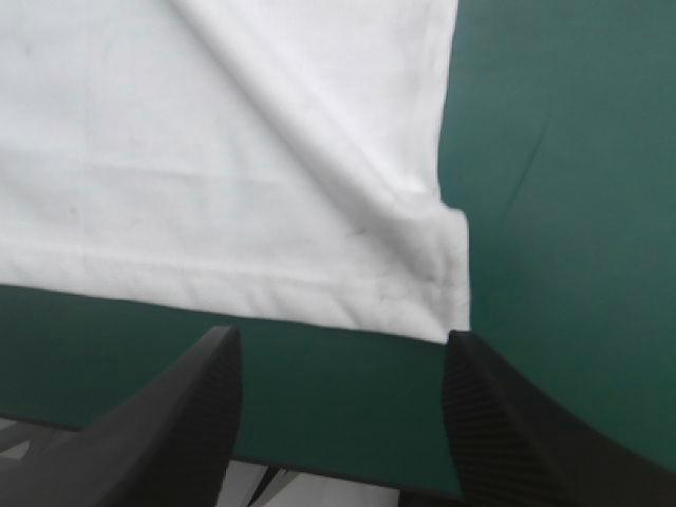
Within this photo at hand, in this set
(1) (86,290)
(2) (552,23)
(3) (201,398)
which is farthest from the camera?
(1) (86,290)

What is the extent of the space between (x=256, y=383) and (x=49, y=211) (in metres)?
0.11

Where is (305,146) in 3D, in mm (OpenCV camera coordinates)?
(-12, -32, 201)

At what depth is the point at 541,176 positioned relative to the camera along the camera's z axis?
19.6 centimetres

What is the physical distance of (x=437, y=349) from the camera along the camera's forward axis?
20.9 cm

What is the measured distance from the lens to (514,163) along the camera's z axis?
7.73 inches

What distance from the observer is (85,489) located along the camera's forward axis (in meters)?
0.06

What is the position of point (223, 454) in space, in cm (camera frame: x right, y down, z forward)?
(-2.3, 4.6, 10.7)

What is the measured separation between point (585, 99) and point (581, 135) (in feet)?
0.04

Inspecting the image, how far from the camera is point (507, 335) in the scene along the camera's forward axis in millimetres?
205

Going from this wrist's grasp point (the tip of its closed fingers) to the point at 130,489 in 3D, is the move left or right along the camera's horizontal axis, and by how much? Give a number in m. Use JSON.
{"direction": "left", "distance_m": 0.026}

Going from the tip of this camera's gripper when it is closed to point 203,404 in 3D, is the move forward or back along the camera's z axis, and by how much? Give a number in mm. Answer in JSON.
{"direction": "back", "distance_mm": 30}

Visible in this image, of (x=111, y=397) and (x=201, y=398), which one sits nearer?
(x=201, y=398)

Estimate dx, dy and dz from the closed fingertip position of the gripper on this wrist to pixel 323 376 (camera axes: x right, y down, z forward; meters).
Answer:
(-0.007, 0.029, 0.094)

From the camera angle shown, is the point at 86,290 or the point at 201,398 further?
the point at 86,290

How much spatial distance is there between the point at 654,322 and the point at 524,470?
152 millimetres

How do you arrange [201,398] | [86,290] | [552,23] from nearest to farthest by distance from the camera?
[201,398]
[552,23]
[86,290]

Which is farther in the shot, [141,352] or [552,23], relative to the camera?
[141,352]

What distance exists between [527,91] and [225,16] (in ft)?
0.38

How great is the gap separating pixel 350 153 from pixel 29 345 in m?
0.17

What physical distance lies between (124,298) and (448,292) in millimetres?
136

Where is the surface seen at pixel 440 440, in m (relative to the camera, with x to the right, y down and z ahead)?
(0.042, 0.086, 0.213)

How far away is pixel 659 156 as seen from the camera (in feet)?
0.62

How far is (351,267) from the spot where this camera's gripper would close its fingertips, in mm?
87

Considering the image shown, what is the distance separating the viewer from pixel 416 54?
7.56 inches

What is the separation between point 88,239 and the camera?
222 millimetres

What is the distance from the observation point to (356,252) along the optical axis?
0.21 metres
